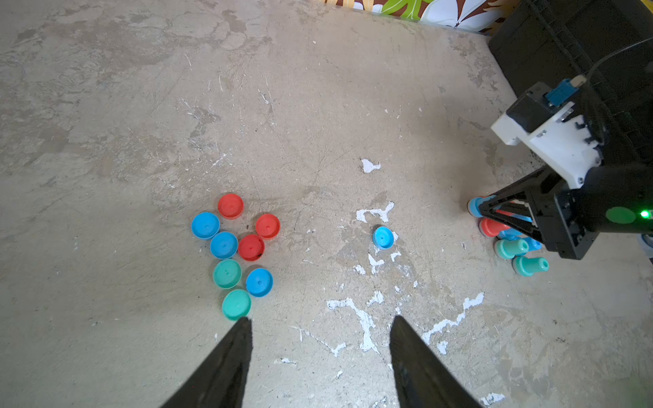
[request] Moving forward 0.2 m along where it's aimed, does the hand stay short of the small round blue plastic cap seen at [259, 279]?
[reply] No
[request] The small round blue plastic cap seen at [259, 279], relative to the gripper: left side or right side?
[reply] left
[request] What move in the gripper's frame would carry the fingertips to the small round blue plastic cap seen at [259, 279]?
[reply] Left by 0.064 m, down by 0.083 m, forward by 0.110 m
